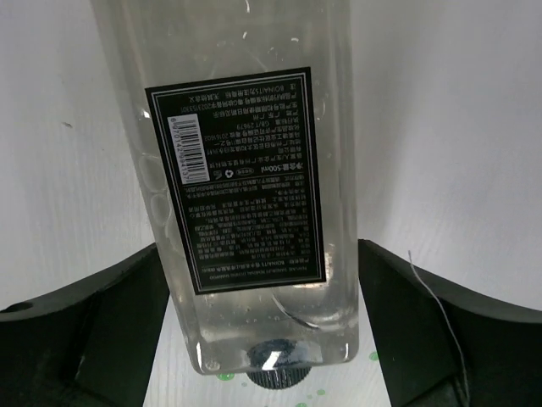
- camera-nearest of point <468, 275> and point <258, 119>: point <258, 119>
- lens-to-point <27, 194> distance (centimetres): 16.0
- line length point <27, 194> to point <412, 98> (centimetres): 18.7
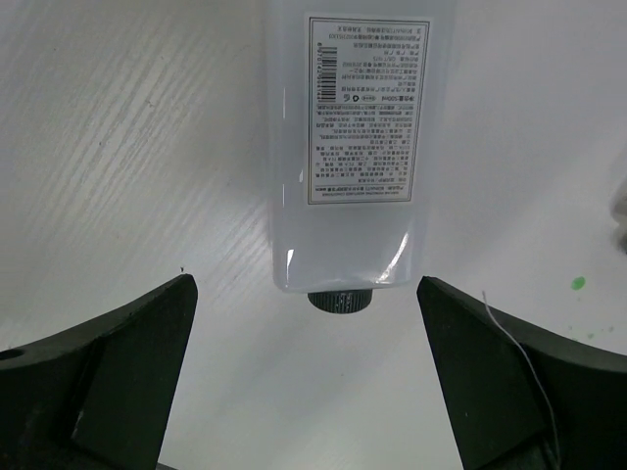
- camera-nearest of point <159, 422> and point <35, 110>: point <159, 422>
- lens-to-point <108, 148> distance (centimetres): 18.6
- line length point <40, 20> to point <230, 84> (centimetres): 8.2
